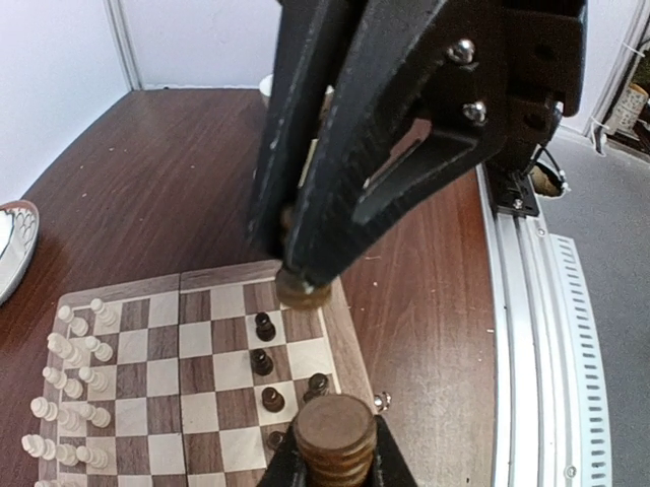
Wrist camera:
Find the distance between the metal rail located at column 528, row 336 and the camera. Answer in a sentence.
The distance between the camera and the metal rail located at column 528, row 336 comes out to 28.7 cm.
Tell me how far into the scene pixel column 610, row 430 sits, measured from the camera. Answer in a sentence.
Pixel column 610, row 430 lies at roughly 21.9 cm from the camera.
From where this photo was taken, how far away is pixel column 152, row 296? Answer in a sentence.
The depth of pixel column 152, row 296 is 27.7 cm.
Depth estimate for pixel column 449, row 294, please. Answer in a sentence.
Pixel column 449, row 294 sits 31.8 cm from the camera.
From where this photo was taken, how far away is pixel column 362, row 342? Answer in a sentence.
The z-distance from the camera to pixel column 362, row 342 is 28.6 cm.
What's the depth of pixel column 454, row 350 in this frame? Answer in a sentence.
The distance between the lens and pixel column 454, row 350 is 28.1 cm.
